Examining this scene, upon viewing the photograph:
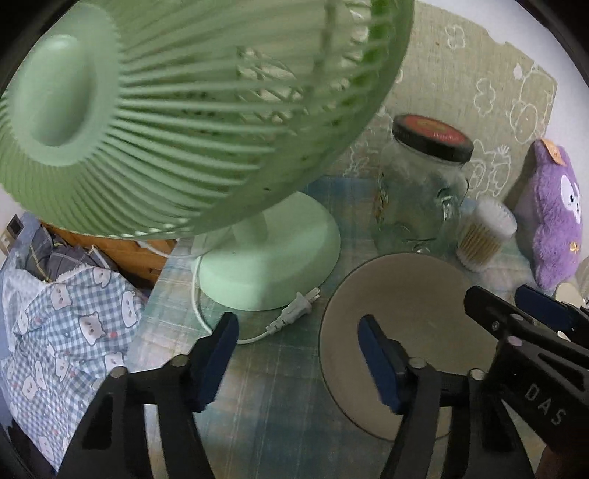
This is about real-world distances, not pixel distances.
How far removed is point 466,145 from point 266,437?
27.6cm

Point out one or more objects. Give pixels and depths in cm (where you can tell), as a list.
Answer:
- green fan [191,109]
- beige plate [408,331]: 14.7 cm

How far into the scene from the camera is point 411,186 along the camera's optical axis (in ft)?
0.50

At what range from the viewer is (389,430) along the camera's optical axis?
0.09 m

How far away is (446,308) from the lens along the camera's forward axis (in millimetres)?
138

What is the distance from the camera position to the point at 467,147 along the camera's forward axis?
0.12 metres

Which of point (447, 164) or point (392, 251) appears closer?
point (447, 164)

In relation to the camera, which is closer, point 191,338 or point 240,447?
point 240,447

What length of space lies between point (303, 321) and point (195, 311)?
0.10m

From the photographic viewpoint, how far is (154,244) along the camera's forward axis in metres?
0.47

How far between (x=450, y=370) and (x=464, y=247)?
6.02 inches

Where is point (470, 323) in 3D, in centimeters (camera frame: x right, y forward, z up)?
(12.3, 12.2, -4.7)

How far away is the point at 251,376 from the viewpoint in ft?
0.56

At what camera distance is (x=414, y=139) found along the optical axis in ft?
0.43

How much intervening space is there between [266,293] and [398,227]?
0.442ft

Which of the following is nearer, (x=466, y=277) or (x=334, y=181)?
(x=466, y=277)

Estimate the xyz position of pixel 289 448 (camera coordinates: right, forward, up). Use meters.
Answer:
(-0.006, 0.130, -0.148)

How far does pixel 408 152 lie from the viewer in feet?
0.47
